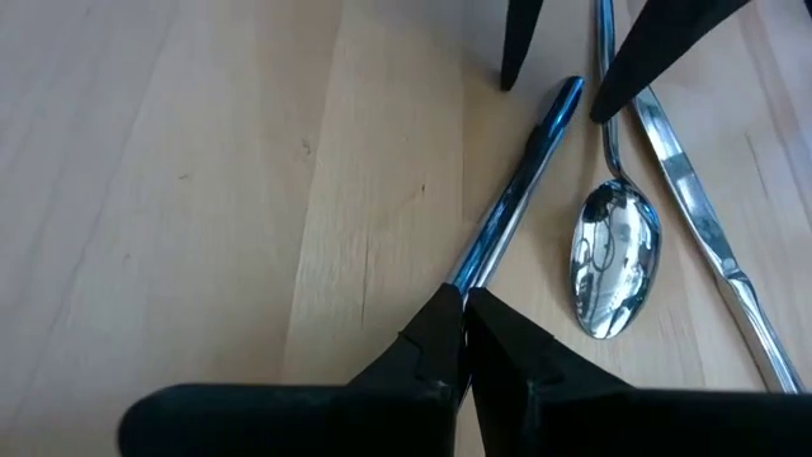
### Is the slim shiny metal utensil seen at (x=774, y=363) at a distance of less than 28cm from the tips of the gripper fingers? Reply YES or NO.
YES

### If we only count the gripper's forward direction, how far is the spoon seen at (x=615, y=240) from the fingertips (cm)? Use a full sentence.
Measured along the approach axis, the fingertips are short of the spoon seen at (x=615, y=240) by 1.8cm.

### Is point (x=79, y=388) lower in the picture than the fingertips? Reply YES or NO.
YES.

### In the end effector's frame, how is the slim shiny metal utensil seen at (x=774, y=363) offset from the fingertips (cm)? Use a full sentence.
The TCP reaches the slim shiny metal utensil seen at (x=774, y=363) after a tool-frame translation of 11.7cm right, 3.6cm down and 2.2cm forward.

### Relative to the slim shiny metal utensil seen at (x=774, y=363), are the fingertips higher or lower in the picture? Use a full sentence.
In the picture, the fingertips appear higher than the slim shiny metal utensil seen at (x=774, y=363).

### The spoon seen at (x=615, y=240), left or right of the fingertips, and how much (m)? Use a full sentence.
Compared with the fingertips, the spoon seen at (x=615, y=240) sits off to the side by 0.052m right.

